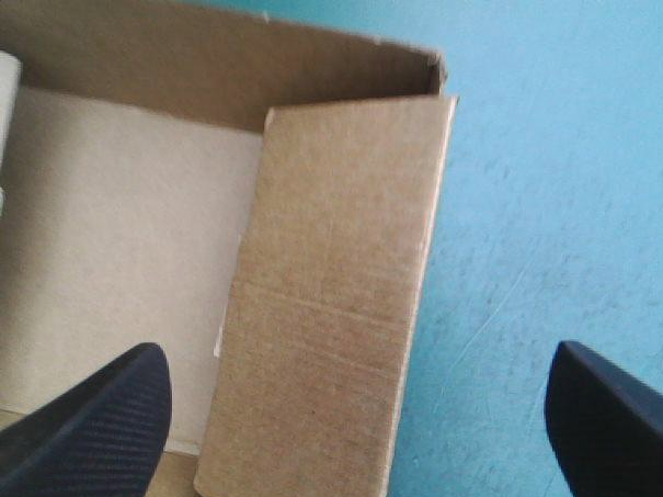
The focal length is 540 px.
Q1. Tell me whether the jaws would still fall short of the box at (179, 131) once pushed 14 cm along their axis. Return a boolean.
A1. true

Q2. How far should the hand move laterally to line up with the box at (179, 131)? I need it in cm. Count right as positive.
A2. -10.2

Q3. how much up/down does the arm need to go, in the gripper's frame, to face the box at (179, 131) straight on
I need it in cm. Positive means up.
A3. 1.9

